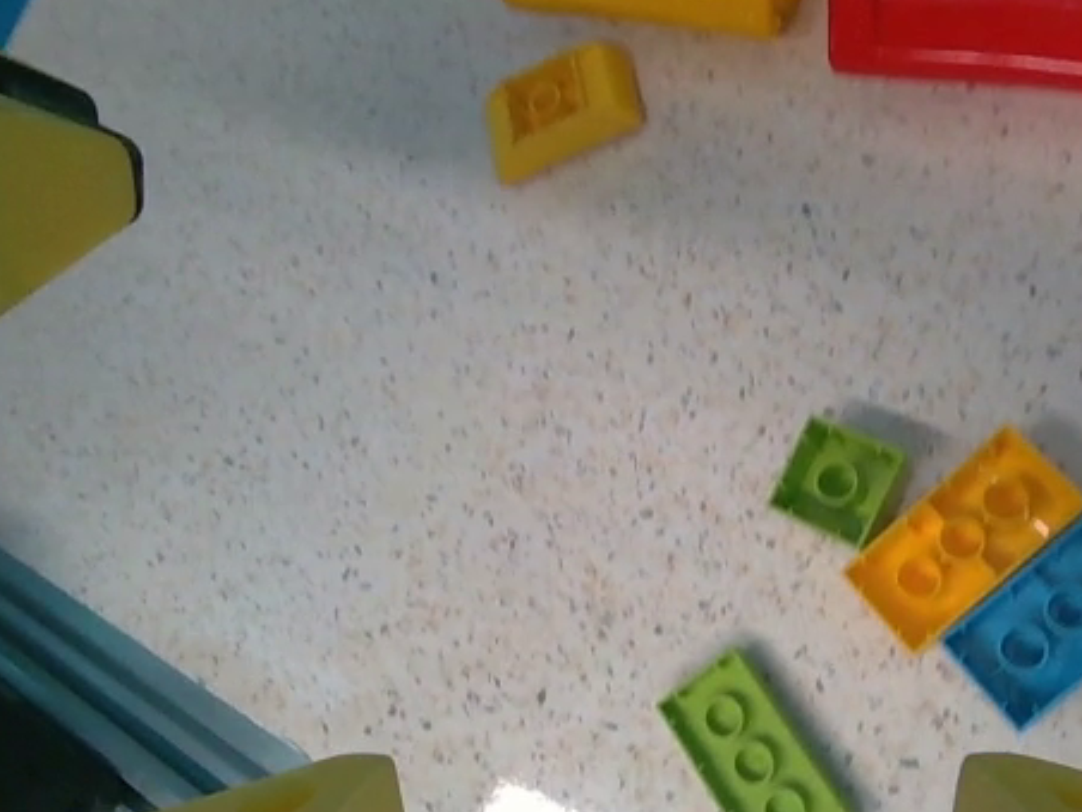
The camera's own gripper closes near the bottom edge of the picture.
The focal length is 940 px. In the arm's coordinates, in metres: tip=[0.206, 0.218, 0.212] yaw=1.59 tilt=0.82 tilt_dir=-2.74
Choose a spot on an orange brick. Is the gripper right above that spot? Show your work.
Orange brick: pixel (968, 537)
Going straight down, the gripper lands at: (933, 751)
Error right in the image ≈ 0.017 m
Error up in the image ≈ 0.058 m
Image right, in the arm's axes = (cos(yaw), sin(yaw)) = (cos(1.59), sin(1.59)) = (-0.019, 1.000)
Image up, in the arm's axes = (-sin(yaw), cos(yaw)) = (-1.000, -0.019)
Move = error right × image right + error up × image up = 0.017 × (-0.019, 1.000) + 0.058 × (-1.000, -0.019) = (-0.058, 0.016) m
Goal = tip + move = (0.206, 0.218) + (-0.058, 0.016) = (0.148, 0.234) m
Length of the move = √((-0.058)² + 0.016²) = 0.060 m
Lined up (within 0.02 m)? 0.060 ≥ 0.02, so no
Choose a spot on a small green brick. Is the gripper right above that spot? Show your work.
Small green brick: pixel (839, 480)
Going straight down, the gripper lands at: (933, 751)
Error right in the image ≈ -0.018 m
Error up in the image ≈ 0.078 m
Image right, in the arm's axes = (cos(yaw), sin(yaw)) = (cos(1.59), sin(1.59)) = (-0.019, 1.000)
Image up, in the arm's axes = (-sin(yaw), cos(yaw)) = (-1.000, -0.019)
Move = error right × image right + error up × image up = -0.018 × (-0.019, 1.000) + 0.078 × (-1.000, -0.019) = (-0.078, -0.019) m
Goal = tip + move = (0.206, 0.218) + (-0.078, -0.019) = (0.128, 0.199) m
Length of the move = √((-0.078)² + (-0.019)²) = 0.080 m
Lined up (within 0.02 m)? 0.080 ≥ 0.02, so no
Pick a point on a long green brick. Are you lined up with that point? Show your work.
Long green brick: pixel (760, 762)
Going straight down, the gripper lands at: (933, 751)
Error right in the image ≈ -0.050 m
Error up in the image ≈ -0.003 m
Image right, in the arm's axes = (cos(yaw), sin(yaw)) = (cos(1.59), sin(1.59)) = (-0.019, 1.000)
Image up, in the arm's axes = (-sin(yaw), cos(yaw)) = (-1.000, -0.019)
Move = error right × image right + error up × image up = -0.050 × (-0.019, 1.000) + (-0.003) × (-1.000, -0.019) = (0.004, -0.050) m
Goal = tip + move = (0.206, 0.218) + (0.004, -0.050) = (0.210, 0.168) m
Length of the move = √(0.004² + (-0.050)²) = 0.050 m
Lined up (within 0.02 m)? 0.050 ≥ 0.02, so no
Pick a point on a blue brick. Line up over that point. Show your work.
Blue brick: pixel (1071, 604)
Going straight down, the gripper lands at: (933, 751)
Error right in the image ≈ 0.042 m
Error up in the image ≈ 0.037 m
Image right, in the arm's axes = (cos(yaw), sin(yaw)) = (cos(1.59), sin(1.59)) = (-0.019, 1.000)
Image up, in the arm's axes = (-sin(yaw), cos(yaw)) = (-1.000, -0.019)
Move = error right × image right + error up × image up = 0.042 × (-0.019, 1.000) + 0.037 × (-1.000, -0.019) = (-0.038, 0.041) m
Goal = tip + move = (0.206, 0.218) + (-0.038, 0.041) = (0.168, 0.259) m
Length of the move = √((-0.038)² + 0.041²) = 0.056 m
Lined up already (within 0.02 m)? 0.056 ≥ 0.02, so no
